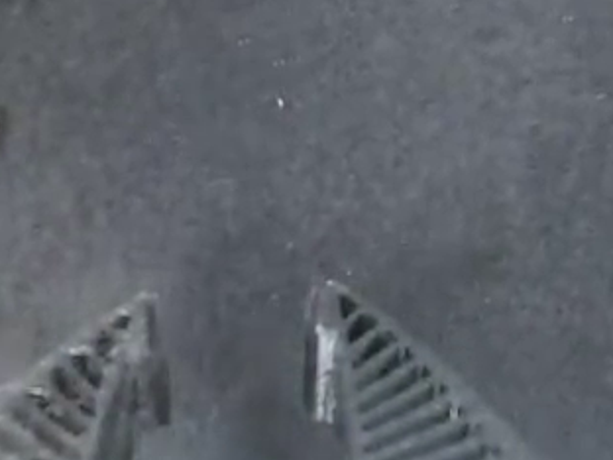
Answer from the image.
The camera sees the point at [207, 109] at a depth of 15.3 cm.
The camera is separated from the point at [492, 264] by 15.6 cm.
Ranking the point at [54, 97] and the point at [458, 425] by depth, the farther comes out as the point at [54, 97].
The scene depth at the point at [570, 266] is 15.7 cm.
The point at [158, 274] has a depth from the camera of 15.0 cm.
Taking depth into account, the point at [158, 274] and the point at [54, 97] are 3.6 cm apart.
The point at [114, 83] has a depth from the camera of 15.2 cm.
